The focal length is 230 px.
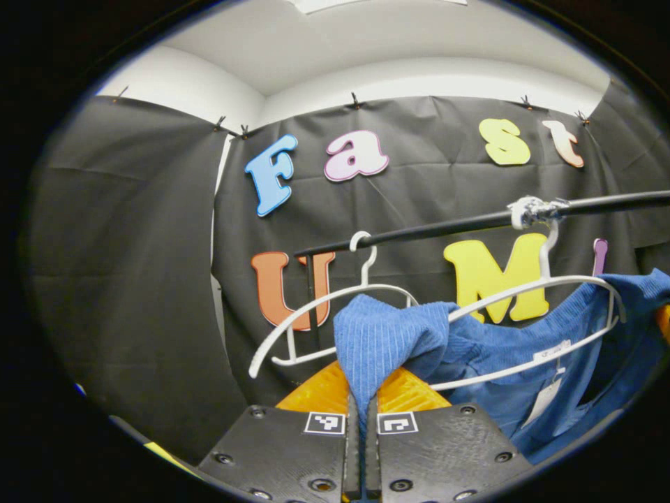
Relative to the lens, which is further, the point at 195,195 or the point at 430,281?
the point at 195,195

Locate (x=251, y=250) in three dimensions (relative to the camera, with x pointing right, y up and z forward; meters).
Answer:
(-0.277, 0.005, 0.704)

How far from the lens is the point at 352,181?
62.8cm

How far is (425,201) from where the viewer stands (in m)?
0.552

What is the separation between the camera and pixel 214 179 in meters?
0.743

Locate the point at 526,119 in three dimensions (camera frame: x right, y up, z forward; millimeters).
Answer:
(705, 598, 462)

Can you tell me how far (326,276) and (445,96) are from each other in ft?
2.892

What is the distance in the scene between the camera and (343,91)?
1.370 m

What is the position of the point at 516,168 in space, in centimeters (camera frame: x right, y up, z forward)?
(54.3, 30.2, 47.2)

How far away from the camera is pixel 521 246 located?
0.443 m

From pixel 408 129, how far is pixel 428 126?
71 millimetres

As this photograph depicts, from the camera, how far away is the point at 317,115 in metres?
0.743

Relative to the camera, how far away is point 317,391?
3.46 inches

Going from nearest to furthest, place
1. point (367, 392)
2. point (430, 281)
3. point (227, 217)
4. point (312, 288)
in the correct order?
point (367, 392)
point (312, 288)
point (430, 281)
point (227, 217)

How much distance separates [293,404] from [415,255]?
523 millimetres

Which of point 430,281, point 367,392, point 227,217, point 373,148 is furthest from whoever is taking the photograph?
point 227,217

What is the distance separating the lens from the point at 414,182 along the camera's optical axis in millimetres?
569

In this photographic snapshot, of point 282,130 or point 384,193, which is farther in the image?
point 282,130

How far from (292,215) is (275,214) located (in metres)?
0.064

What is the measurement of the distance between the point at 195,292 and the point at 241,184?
1.517ft

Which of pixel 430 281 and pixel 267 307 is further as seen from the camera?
pixel 267 307

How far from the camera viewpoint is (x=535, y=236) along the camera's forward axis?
0.429 metres

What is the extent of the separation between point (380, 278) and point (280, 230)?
350mm
